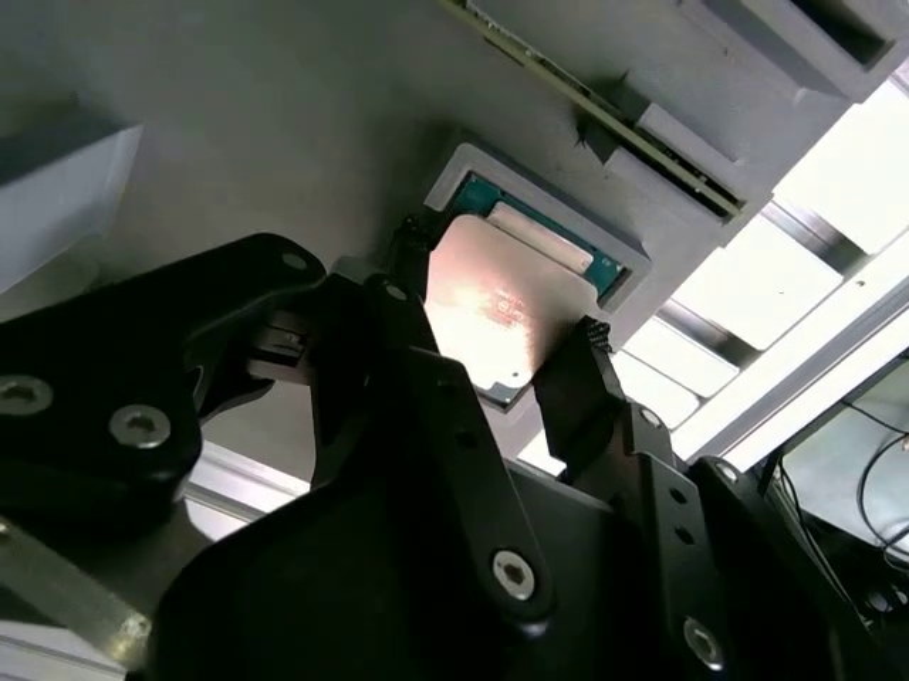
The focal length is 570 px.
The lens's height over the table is 14.2 cm.
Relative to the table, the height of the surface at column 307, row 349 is 5.4 cm.
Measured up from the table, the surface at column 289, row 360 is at 5.5 cm.
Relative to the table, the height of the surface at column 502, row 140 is 0.0 cm.
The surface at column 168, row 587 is 10.8 cm above the table.
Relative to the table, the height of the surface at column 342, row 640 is 11.2 cm.
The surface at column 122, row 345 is 8.1 cm above the table.
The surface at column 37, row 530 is 10.5 cm above the table.
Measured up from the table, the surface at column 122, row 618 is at 11.2 cm.
